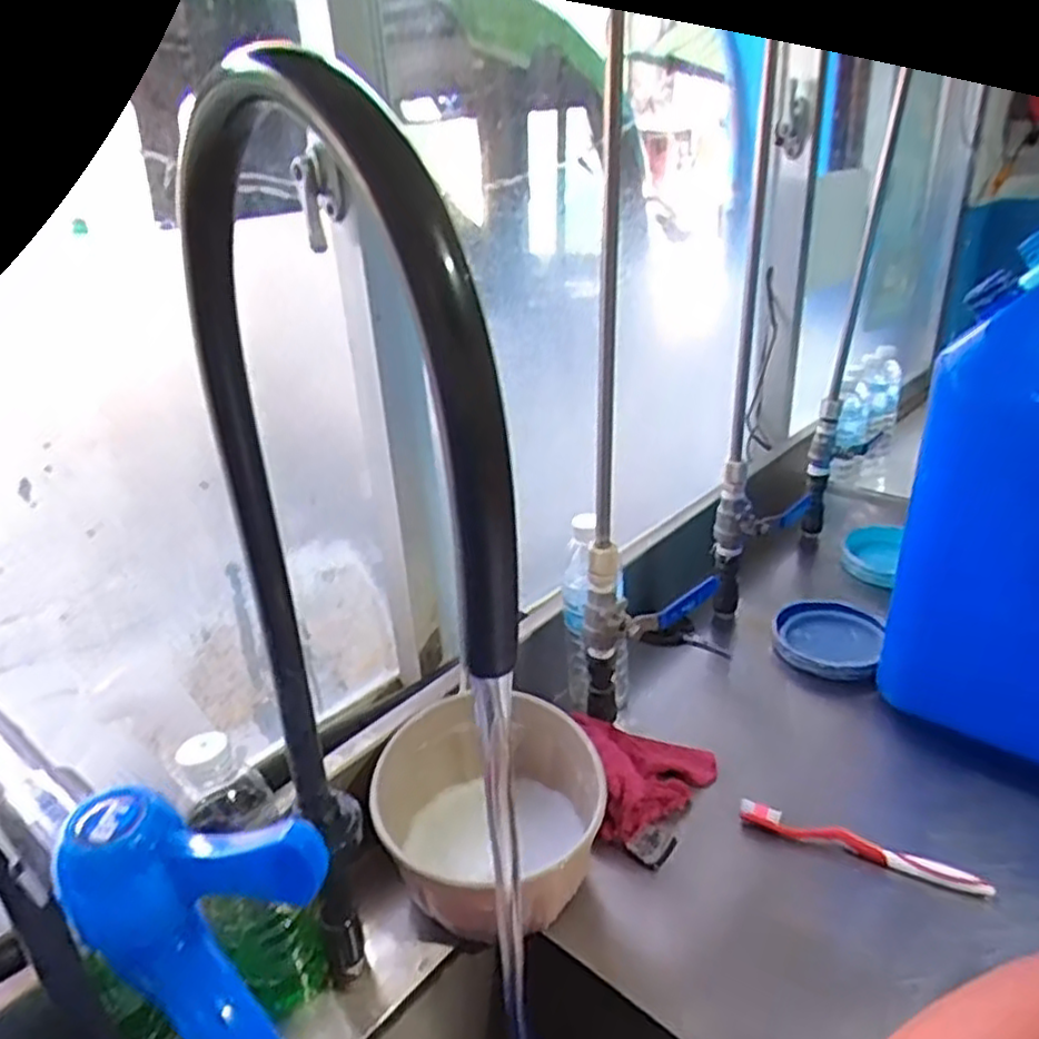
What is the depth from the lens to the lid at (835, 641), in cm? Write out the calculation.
Edge pixels: (772, 640), (883, 640)
Actual span parallel to the image plane ≈ 12.2 cm
Span in the image = 883 - 772 = 111 px
Focal length ≈ 780 px
Distance = focal length · actual span / span in the image = 780 · 12.2 / 111 = 85.7 cm
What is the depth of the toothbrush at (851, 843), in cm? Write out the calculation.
Edge pixels: (739, 809), (994, 889)
Actual span parallel to the image plane ≈ 21.6 cm
Span in the image = √((994 - 739)² + (889 - 809)²) = 267 px
Distance = focal length · actual span / span in the image = 780 · 21.6 / 267 = 63.1 cm
